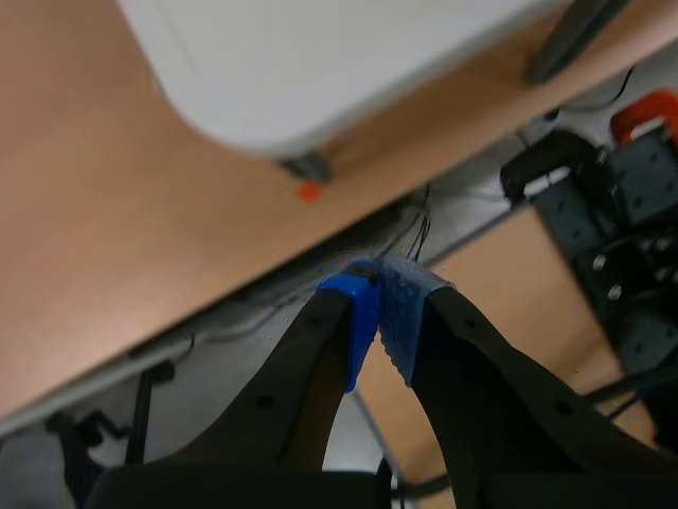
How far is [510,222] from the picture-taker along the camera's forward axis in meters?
0.40

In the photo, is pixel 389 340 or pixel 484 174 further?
pixel 484 174

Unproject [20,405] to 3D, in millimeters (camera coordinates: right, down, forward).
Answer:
(-376, 167, 482)

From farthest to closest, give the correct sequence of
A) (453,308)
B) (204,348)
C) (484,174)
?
(204,348)
(484,174)
(453,308)

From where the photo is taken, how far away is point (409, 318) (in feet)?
0.36

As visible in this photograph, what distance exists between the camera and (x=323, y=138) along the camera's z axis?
231mm

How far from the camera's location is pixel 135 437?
1.15 metres

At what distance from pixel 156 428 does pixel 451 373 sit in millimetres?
1392

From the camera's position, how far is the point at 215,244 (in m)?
0.46

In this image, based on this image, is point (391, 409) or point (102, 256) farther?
point (102, 256)

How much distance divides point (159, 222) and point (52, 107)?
182 mm

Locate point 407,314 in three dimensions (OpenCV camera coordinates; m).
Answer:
(0.017, 0.014, 0.112)

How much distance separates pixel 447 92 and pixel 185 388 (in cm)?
114.0

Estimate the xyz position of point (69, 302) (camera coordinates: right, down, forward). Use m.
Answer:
(-0.311, 0.046, 0.470)

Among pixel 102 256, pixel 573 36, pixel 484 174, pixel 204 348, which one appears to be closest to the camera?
pixel 573 36

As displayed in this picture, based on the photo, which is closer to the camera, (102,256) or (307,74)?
(307,74)

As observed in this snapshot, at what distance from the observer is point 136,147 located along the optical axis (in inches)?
18.33

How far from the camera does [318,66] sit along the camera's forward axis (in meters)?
0.20

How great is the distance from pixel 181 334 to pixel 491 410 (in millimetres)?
664

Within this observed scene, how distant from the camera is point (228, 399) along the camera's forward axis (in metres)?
1.22

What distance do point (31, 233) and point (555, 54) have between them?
567mm

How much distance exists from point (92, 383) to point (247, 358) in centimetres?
48.8

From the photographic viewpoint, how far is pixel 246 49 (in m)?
0.21
